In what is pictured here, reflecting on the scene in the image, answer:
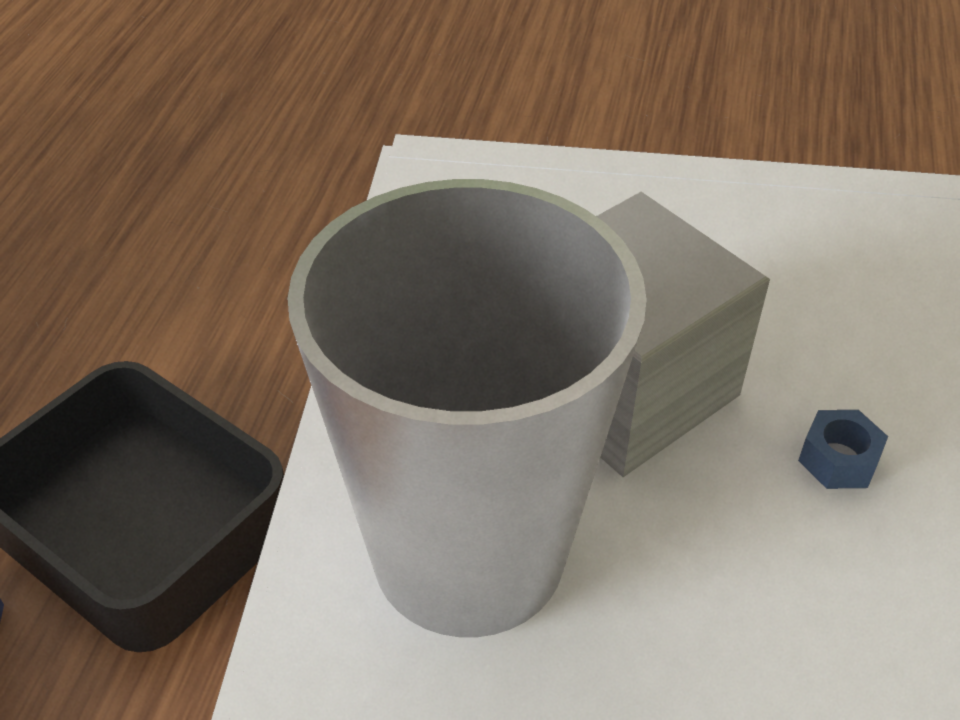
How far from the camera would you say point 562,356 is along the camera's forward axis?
25.7 cm

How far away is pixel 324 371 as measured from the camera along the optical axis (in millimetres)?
204

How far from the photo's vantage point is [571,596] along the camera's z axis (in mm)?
276

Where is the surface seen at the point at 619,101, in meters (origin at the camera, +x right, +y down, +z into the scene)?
(0.141, -0.261, 1.130)

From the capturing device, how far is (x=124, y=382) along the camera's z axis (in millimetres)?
816

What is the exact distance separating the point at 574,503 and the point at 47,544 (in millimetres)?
614

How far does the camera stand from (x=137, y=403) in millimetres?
833

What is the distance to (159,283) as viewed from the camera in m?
0.942

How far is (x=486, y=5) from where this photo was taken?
126.0cm

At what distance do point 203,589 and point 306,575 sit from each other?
18.18 inches

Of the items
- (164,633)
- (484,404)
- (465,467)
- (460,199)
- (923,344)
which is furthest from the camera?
(164,633)

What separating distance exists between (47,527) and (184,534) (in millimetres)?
95

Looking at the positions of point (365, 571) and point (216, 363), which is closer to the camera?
point (365, 571)

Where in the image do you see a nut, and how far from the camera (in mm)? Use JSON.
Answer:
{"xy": [846, 434], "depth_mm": 307}

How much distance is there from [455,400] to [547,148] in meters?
0.153

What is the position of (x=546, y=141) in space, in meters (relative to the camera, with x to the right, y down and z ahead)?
(0.064, -0.211, 1.083)

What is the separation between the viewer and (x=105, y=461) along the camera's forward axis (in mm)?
808

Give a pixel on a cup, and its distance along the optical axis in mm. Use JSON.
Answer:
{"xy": [467, 340], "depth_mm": 268}

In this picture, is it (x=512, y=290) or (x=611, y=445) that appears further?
(x=611, y=445)
